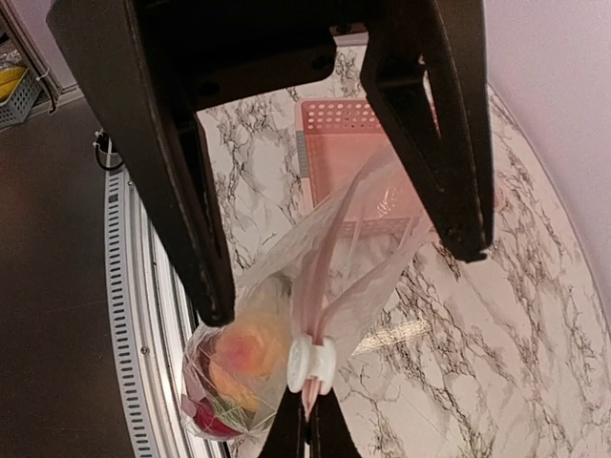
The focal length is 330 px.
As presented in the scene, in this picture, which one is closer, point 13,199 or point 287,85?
point 287,85

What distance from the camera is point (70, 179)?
0.510 m

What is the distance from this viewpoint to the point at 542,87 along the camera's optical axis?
0.518 m

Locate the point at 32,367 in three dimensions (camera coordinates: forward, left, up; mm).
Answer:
(375, 425, -227)

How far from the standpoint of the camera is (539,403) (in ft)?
1.237

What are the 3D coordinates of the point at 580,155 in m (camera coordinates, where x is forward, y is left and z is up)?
(0.470, -0.557, 0.140)

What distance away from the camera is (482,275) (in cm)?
46.3

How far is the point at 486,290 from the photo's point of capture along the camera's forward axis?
453mm

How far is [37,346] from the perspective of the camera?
1.278ft

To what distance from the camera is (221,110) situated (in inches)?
22.69

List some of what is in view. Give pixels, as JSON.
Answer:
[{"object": "zipper", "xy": [320, 305]}]

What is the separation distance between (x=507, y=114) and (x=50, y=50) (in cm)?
102.9

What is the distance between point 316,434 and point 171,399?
401mm

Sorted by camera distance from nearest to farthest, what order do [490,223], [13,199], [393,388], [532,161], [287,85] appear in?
[490,223], [287,85], [393,388], [13,199], [532,161]

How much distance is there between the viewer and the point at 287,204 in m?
0.500

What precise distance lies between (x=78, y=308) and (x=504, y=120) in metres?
0.889

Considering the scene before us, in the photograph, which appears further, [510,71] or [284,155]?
[510,71]

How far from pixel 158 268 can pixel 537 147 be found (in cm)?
78.0
